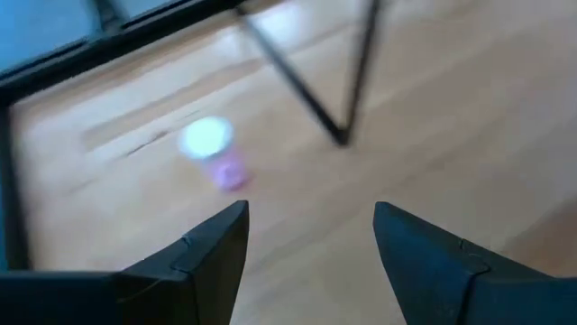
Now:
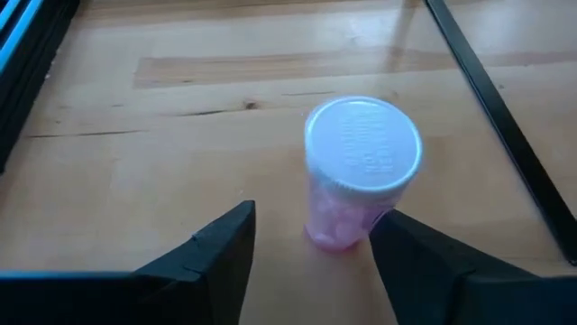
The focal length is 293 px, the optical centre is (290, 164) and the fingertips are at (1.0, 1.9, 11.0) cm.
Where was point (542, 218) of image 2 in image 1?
[324, 129]
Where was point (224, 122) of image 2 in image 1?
[148, 151]
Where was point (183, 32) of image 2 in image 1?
[98, 103]
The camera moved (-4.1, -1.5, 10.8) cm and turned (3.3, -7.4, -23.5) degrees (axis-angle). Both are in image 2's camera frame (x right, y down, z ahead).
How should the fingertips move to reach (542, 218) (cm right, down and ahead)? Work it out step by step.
In image 1: (324, 129)
Lens distortion: small
Without the rotation = (324, 129) rotated by (-3.3, 7.4, 23.5) degrees = (370, 169)
Parallax in x = 370 - 542 = -172 px
Pixels from centre = 370 - 290 = 80 px
Depth = (focal length * move right - pixels from centre * move ahead) / parallax = (293 * (-4.1) - 80 * 10.8) / (-172) = (-1201.3 - 864) / (-172) = -2065.3 / (-172) = 12.0 cm
Right of the camera: about 10.5 cm
Down from the camera: about 2.2 cm
Offset = (right, down, depth) - fingertips = (10.5, 2.2, 12.0) - (1.0, 1.9, 11.0) = (9.5, 0.3, 1.0) cm
Between the fingers? no
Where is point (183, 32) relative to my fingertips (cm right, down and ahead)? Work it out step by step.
In image 1: (98, 103)
Lens distortion: small
Without the rotation = (98, 103) rotated by (-3.3, 7.4, 23.5) degrees = (182, 65)
Parallax in y = 65 - 32 = 33 px
Pixels from centre = 65 - 164 = -99 px
Depth = (focal length * move down - pixels from centre * move ahead) / parallax = (293 * (-1.5) - (-99) * 10.8) / 33 = (-439.5 - (-1069.2)) / 33 = 629.7 / 33 = 19.1 cm
Right of the camera = (x - centre x) * depth / focal length = (183 - 290) * 19.1 / 293 = -7.0 cm
Down from the camera = (y - centre y) * depth / focal length = (32 - 164) * 19.1 / 293 = -8.6 cm
Offset = (right, down, depth) - fingertips = (-7.0, -8.6, 19.1) - (1.0, 1.9, 11.0) = (-8.0, -10.5, 8.1) cm
Between the fingers? no
